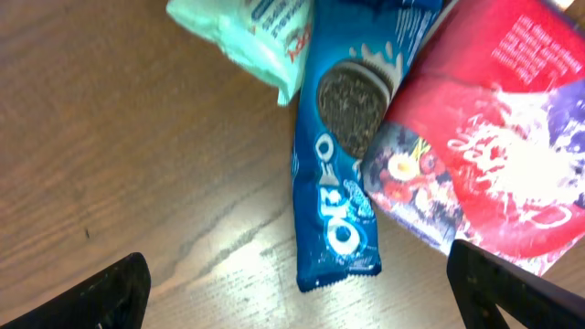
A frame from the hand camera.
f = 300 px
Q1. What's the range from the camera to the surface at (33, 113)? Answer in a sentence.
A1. From the lens, the surface at (33, 113) is about 18.7 cm away.

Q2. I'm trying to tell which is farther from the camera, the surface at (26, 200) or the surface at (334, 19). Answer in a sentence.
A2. Between the surface at (26, 200) and the surface at (334, 19), the one lying at greater depth is the surface at (26, 200).

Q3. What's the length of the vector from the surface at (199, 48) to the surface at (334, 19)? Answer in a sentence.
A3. Going straight from the surface at (199, 48) to the surface at (334, 19) covers 8.5 cm.

